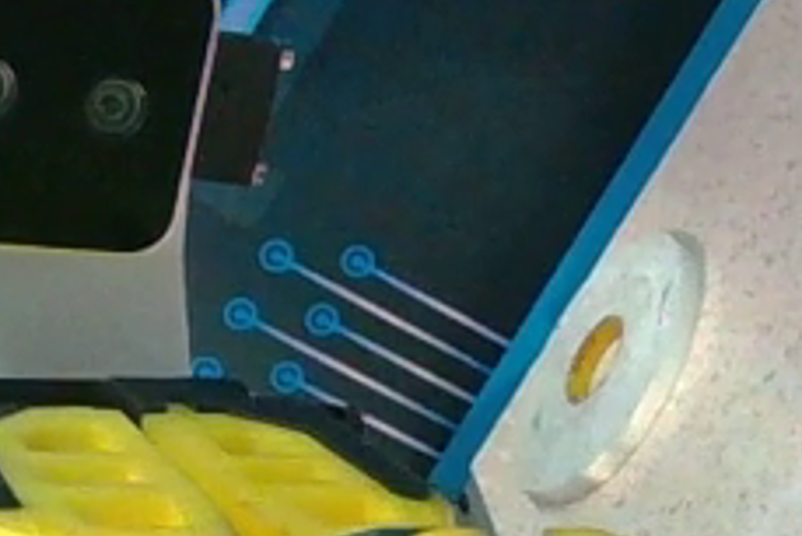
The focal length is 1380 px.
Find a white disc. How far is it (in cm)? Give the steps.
Position in the image: (597, 387)
Edges: (533, 498), (682, 241)
Span in pixels = √((682 - 533)² + (498 - 241)²) = 297 px
Actual span ≈ 12.5 cm
Depth = focal length × actual span / span in pixels = 1380 × 12.5 / 297 = 58.1 cm
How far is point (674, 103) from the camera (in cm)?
73.4
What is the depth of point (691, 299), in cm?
55.2
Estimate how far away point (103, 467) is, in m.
0.144
